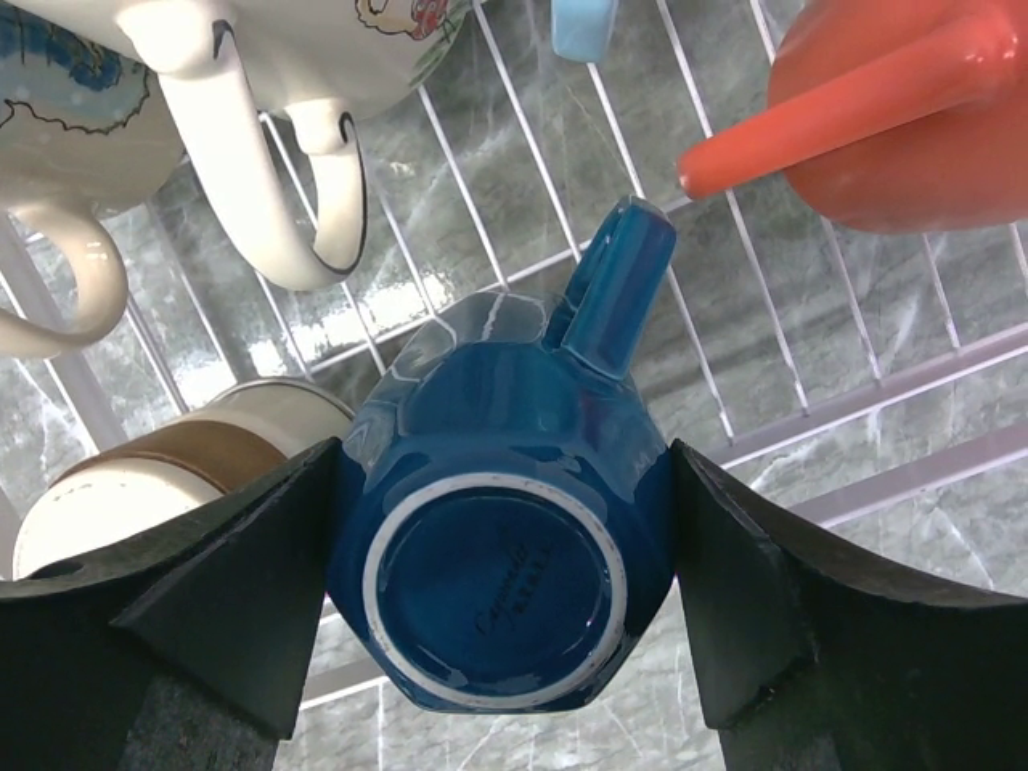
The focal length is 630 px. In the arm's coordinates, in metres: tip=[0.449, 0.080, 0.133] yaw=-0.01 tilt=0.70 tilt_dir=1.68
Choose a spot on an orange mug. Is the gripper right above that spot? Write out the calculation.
Orange mug: at (893, 121)
Where the gripper would land: (503, 460)
Error right in the picture ≈ 0.076 m
Error up in the picture ≈ 0.073 m
Picture right, in the arm's axes = (cos(yaw), sin(yaw)) = (cos(-0.01), sin(-0.01)) = (1.000, -0.010)
Picture up, in the arm's axes = (-sin(yaw), cos(yaw)) = (0.010, 1.000)
Move = error right * picture right + error up * picture up = 0.076 * (1.000, -0.010) + 0.073 * (0.010, 1.000) = (0.077, 0.072) m
New position = tip + move = (0.449, 0.080) + (0.077, 0.072) = (0.526, 0.152) m
Length of the move = sqrt(0.077^2 + 0.072^2) = 0.105 m
Lined up (within 0.02 m)? 0.105 >= 0.02, so no
